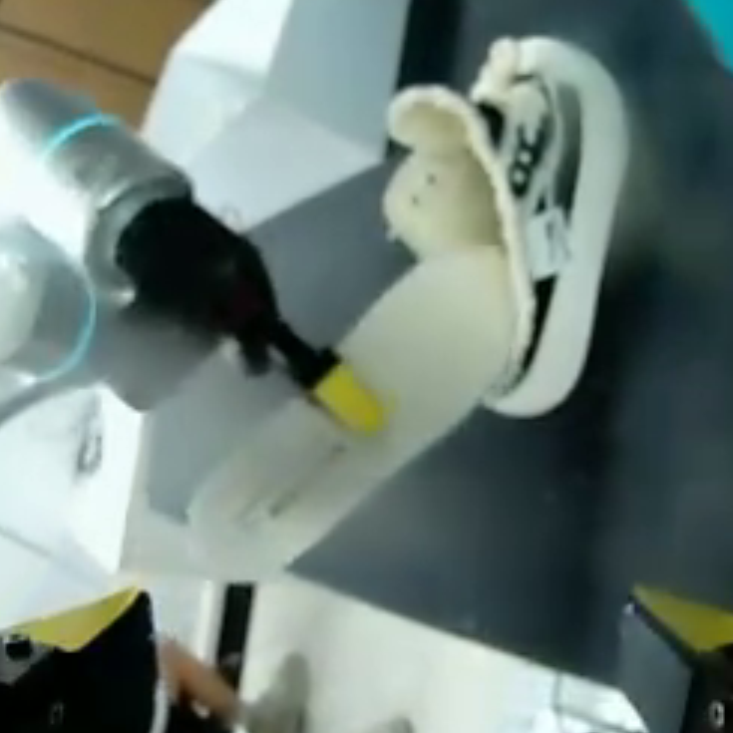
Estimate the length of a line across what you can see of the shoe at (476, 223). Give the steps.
Real size ~ 13.9 cm
Endpoints: (385, 217), (609, 232)
Apparent size = sqrt((609 - 385)**2 + (232 - 217)**2) = 225 px
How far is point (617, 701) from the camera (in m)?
0.86
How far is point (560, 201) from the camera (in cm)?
34.9
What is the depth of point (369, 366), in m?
0.35
